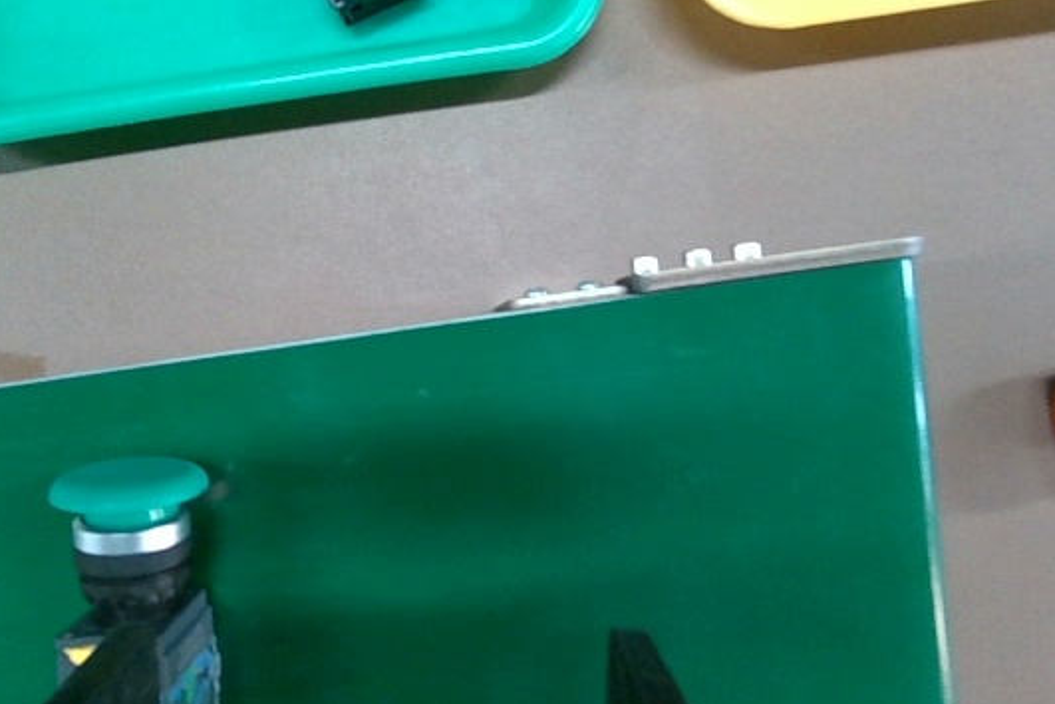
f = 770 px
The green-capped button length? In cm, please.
around 4.1 cm

